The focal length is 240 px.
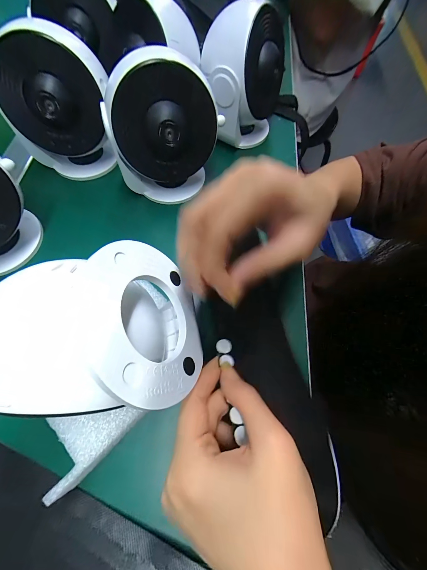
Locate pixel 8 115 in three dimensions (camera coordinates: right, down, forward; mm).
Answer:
(-204, -168, 238)

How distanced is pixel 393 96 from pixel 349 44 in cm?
47.7

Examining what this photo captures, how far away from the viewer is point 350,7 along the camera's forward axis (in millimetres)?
472

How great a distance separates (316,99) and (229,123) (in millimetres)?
578

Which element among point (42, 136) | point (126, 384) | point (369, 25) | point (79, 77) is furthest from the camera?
point (369, 25)

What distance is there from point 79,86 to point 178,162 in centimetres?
11.3

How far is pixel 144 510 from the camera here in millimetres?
178

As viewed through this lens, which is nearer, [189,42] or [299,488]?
[299,488]

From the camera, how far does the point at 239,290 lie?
0.132m

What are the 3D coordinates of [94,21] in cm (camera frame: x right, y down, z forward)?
(-14.1, -30.9, 28.2)

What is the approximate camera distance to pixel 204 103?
0.219m

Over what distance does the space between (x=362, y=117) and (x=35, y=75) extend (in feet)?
3.499

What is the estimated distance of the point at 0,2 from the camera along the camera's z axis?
107.7cm

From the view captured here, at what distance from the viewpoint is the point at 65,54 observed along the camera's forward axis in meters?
0.212

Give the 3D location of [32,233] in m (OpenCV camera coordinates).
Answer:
(-0.197, -0.056, 0.261)

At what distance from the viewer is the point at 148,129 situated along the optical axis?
21.6cm

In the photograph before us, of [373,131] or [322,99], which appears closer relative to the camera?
[322,99]

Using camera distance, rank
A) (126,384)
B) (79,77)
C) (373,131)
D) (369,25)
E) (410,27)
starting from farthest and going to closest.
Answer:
1. (373,131)
2. (410,27)
3. (369,25)
4. (79,77)
5. (126,384)

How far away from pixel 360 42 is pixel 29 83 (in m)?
0.753

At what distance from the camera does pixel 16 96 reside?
0.750 ft

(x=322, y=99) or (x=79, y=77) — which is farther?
(x=322, y=99)

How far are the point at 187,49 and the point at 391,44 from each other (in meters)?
0.780

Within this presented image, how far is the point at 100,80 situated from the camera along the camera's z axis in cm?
23.3
